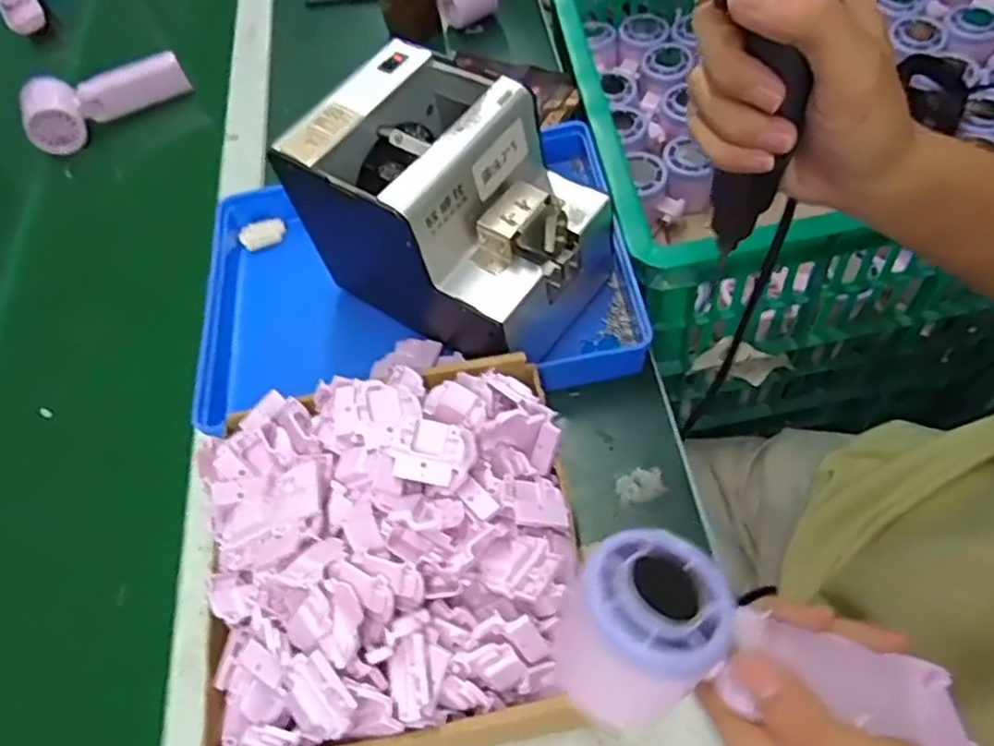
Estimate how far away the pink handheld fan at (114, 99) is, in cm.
73.0
